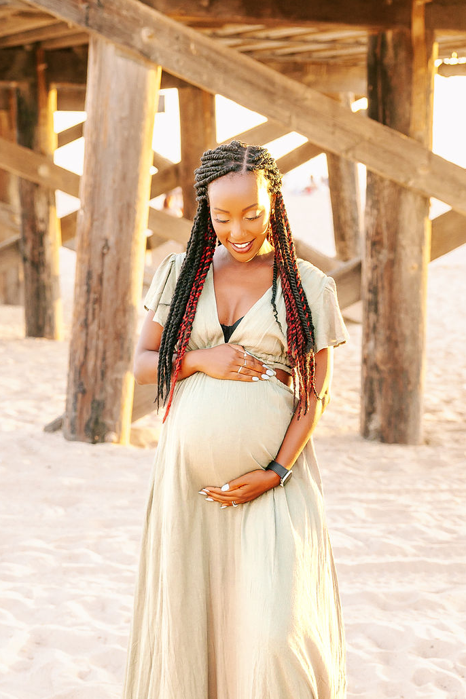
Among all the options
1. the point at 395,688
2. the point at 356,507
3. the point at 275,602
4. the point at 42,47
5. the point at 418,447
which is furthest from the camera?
the point at 42,47

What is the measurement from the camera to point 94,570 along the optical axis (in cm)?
468

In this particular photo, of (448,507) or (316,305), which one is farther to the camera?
(448,507)

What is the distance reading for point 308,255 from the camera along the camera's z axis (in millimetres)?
9242

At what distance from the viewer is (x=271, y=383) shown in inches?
98.2

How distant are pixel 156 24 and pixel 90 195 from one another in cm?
111

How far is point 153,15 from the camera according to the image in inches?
237

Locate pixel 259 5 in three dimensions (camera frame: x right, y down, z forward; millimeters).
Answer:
(160, -2078, 6360)

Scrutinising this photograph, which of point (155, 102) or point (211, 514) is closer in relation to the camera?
point (211, 514)

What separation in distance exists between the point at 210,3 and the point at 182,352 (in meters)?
4.24

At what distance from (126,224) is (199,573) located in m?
4.26

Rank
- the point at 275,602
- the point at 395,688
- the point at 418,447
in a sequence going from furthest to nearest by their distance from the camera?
the point at 418,447
the point at 395,688
the point at 275,602

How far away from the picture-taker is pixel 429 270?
26997 mm

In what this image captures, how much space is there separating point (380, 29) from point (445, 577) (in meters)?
3.83

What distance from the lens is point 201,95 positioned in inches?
399

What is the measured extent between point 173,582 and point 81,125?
12.3 metres

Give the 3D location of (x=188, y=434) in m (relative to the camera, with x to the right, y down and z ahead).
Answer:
(-0.11, 0.20, 2.48)

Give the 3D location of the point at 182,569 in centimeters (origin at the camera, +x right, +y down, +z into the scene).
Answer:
(-12, 53, 247)

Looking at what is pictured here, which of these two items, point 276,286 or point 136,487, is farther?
point 136,487

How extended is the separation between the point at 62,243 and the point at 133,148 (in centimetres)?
594

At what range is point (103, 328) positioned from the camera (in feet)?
21.4

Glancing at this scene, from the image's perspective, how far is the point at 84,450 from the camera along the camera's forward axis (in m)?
6.49

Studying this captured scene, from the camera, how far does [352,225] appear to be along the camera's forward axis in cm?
1233
